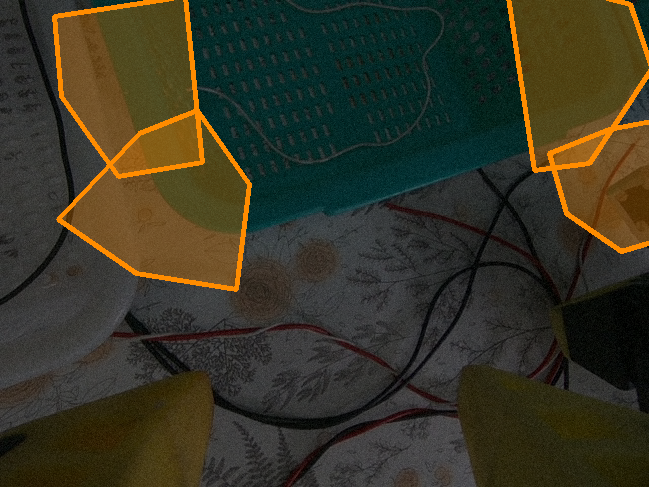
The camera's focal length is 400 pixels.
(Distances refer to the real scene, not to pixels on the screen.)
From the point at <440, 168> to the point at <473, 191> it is 13.8 cm.
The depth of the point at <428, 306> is 28.6 cm.
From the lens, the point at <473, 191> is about 30.8 cm away.
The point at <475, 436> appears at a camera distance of 8.4 cm.
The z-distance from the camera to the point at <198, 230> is 25.7 cm.
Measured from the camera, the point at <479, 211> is 30.7 cm away.
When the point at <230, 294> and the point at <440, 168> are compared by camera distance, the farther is the point at <230, 294>.
